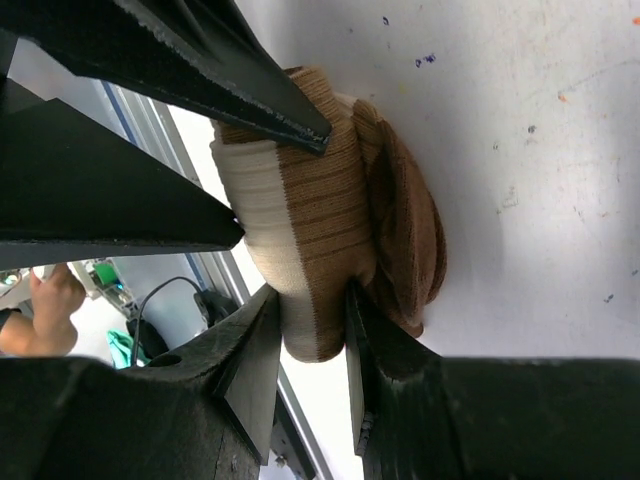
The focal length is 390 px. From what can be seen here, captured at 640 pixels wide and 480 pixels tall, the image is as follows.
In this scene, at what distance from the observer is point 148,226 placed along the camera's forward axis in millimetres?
104

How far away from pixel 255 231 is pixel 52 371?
8.8cm

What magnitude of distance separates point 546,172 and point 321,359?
0.295 feet

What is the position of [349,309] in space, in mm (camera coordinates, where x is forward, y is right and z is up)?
(117, 6, -21)

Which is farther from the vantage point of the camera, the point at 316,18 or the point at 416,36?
the point at 316,18

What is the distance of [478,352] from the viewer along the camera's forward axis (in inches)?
5.52

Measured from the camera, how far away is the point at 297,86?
102mm

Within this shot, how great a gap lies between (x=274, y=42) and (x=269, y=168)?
6.2 centimetres

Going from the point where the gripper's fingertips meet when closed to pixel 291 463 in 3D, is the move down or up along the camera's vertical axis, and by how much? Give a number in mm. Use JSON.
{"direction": "down", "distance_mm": 197}

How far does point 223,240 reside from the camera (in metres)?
0.12

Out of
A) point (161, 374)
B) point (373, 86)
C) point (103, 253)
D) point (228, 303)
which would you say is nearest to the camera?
point (161, 374)

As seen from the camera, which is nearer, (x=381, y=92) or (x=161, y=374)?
(x=161, y=374)

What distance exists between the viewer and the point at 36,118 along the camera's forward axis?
103 mm

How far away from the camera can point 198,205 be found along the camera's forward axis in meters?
0.12

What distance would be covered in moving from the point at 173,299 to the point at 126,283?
0.29 m

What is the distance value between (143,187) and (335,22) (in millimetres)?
76

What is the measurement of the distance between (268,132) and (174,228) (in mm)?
41

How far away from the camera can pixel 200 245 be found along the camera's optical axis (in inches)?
4.50

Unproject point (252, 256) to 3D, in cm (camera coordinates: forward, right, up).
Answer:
(13.1, -2.5, -0.6)

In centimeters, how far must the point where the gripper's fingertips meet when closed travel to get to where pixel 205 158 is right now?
12.3

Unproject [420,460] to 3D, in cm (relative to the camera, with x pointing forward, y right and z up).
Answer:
(3.9, 0.9, -2.2)

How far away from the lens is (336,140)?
0.11 m

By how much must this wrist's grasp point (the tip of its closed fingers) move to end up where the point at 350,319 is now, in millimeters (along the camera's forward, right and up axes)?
(-41, 11, -4)

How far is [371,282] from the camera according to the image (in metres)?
0.14

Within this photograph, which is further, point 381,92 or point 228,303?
point 228,303

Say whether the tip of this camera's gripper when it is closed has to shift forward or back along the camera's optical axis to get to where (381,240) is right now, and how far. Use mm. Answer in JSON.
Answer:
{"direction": "back", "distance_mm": 23}

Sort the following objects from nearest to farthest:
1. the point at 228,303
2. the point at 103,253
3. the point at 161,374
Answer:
1. the point at 161,374
2. the point at 103,253
3. the point at 228,303
